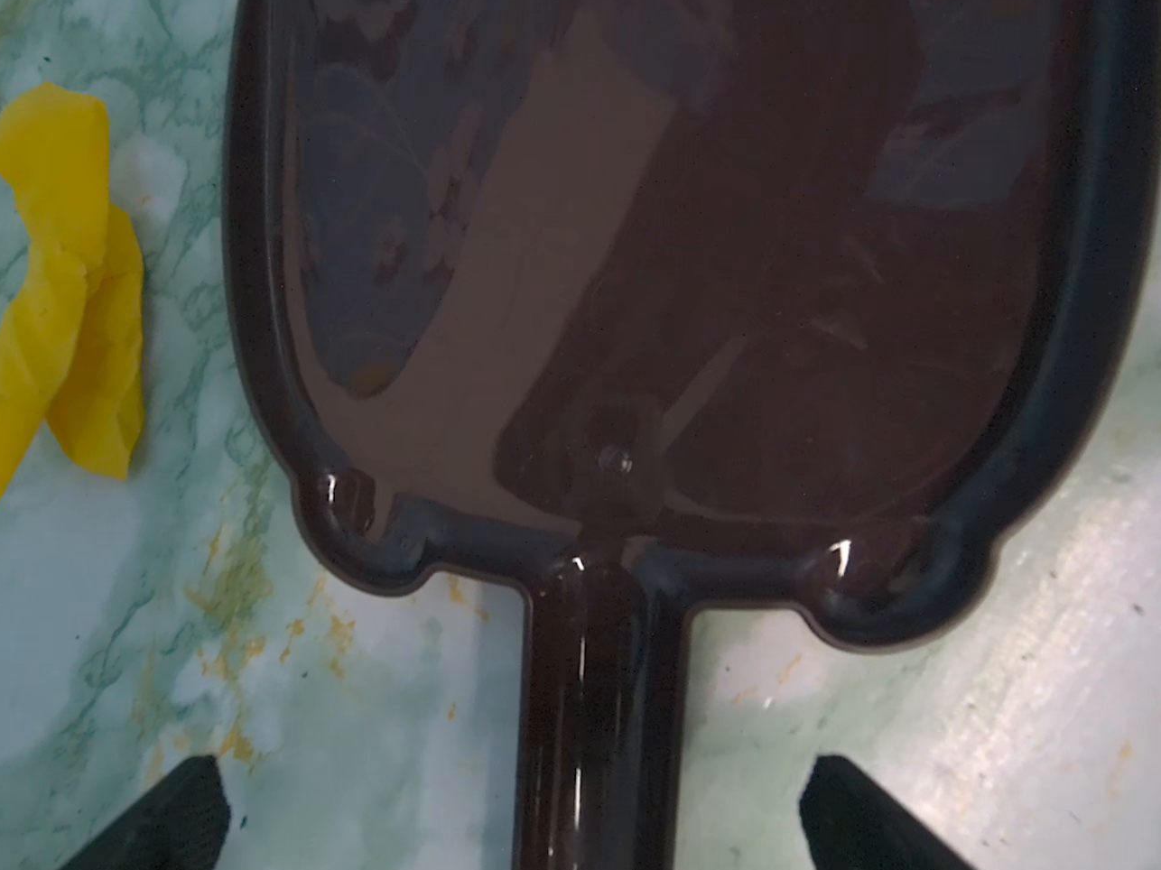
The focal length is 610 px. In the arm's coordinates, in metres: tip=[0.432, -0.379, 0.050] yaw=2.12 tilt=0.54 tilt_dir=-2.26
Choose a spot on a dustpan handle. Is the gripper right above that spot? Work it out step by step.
Dustpan handle: pixel (601, 684)
Spot straight below the gripper: (525, 730)
Gap right in the picture ≈ 0.014 m
Gap up in the picture ≈ 0.008 m
Picture right, in the arm's axes = (cos(yaw), sin(yaw)) = (cos(2.12), sin(2.12)) = (-0.522, 0.853)
Picture up, in the arm's axes = (-sin(yaw), cos(yaw)) = (-0.853, -0.522)
Move = gap right × picture right + gap up × picture up = 0.014 × (-0.522, 0.853) + 0.008 × (-0.853, -0.522) = (-0.014, 0.008) m
Goal = tip + move = (0.432, -0.379) + (-0.014, 0.008) = (0.418, -0.371) m
Length of the move = √((-0.014)² + 0.008²) = 0.016 m
Lined up (within 0.02 m)? 0.016 < 0.02, so yes
